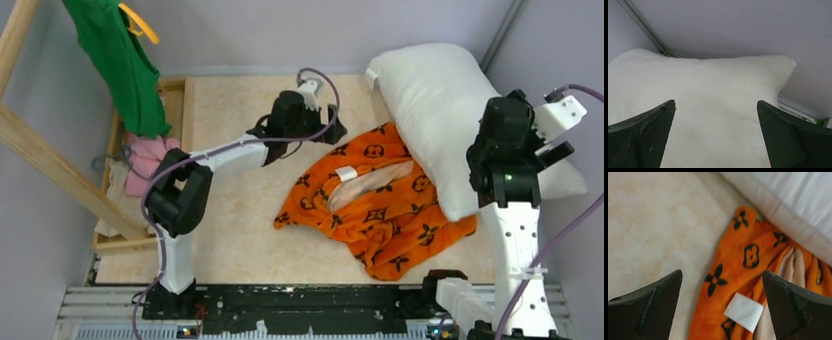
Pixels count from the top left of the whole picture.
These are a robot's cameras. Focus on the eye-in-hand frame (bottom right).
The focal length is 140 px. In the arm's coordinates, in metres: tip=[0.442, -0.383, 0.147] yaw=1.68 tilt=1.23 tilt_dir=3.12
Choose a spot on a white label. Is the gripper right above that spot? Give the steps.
White label: at (744, 311)
Where the gripper would land: (701, 286)
Gap right in the picture ≈ 0.074 m
Gap up in the picture ≈ -0.044 m
Picture right, in the arm's axes = (cos(yaw), sin(yaw)) = (cos(1.68), sin(1.68)) = (-0.109, 0.994)
Picture up, in the arm's axes = (-sin(yaw), cos(yaw)) = (-0.994, -0.109)
Move = gap right × picture right + gap up × picture up = 0.074 × (-0.109, 0.994) + (-0.044) × (-0.994, -0.109) = (0.036, 0.078) m
Goal = tip + move = (0.442, -0.383) + (0.036, 0.078) = (0.478, -0.305) m
Length of the move = √(0.036² + 0.078²) = 0.086 m
Lined up (within 0.02 m)? 0.086 ≥ 0.02, so no
